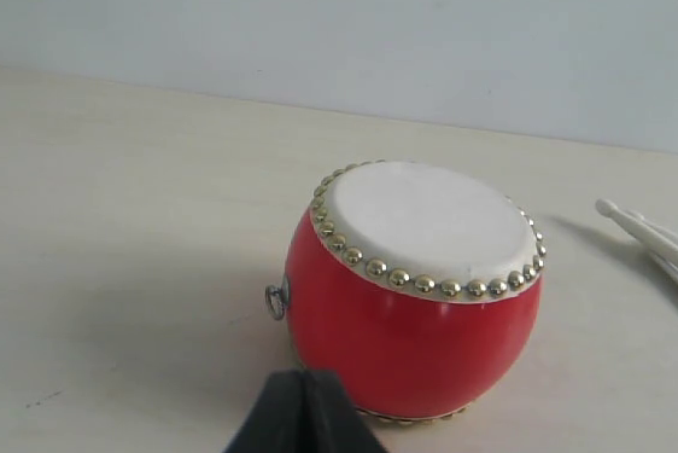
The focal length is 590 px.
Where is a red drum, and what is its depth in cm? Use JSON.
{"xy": [407, 295], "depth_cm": 26.9}
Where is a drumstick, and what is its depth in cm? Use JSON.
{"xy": [661, 245], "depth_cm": 48.3}
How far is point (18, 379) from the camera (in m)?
0.32
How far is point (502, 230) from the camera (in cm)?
30.2
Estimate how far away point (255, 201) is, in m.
0.49
